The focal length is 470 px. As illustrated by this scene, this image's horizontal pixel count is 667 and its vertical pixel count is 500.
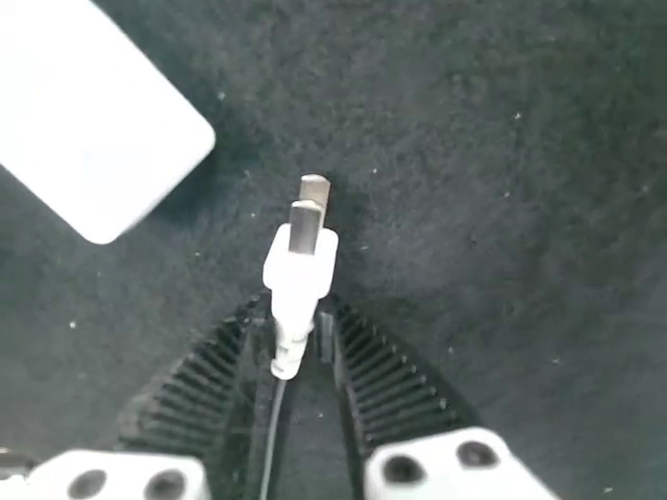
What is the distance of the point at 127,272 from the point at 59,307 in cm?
2.1

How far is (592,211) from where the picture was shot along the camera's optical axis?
116mm

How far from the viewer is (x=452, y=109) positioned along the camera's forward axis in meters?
0.105

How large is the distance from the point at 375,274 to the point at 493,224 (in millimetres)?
31

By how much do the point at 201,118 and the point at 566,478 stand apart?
0.504 ft

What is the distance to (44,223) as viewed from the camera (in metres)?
0.110

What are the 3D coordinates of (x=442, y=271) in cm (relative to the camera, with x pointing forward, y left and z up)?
(12.0, -2.9, -0.7)

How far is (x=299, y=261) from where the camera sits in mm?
106

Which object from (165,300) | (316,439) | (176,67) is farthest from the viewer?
(316,439)

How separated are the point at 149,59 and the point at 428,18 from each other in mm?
58

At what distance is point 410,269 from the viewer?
119 mm

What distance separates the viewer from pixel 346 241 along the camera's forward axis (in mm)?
116

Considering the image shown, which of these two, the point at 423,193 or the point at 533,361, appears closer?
the point at 423,193

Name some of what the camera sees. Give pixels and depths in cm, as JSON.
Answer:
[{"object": "white block", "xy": [95, 136], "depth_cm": 8.7}, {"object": "white plug", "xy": [299, 261], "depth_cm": 10.6}, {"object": "black cloth", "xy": [500, 156], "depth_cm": 10.9}]

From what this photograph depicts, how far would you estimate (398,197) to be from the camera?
112mm

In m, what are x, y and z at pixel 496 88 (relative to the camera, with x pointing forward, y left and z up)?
(0.103, -0.037, 0.034)

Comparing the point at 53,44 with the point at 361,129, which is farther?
the point at 361,129

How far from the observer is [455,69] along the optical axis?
10.1cm
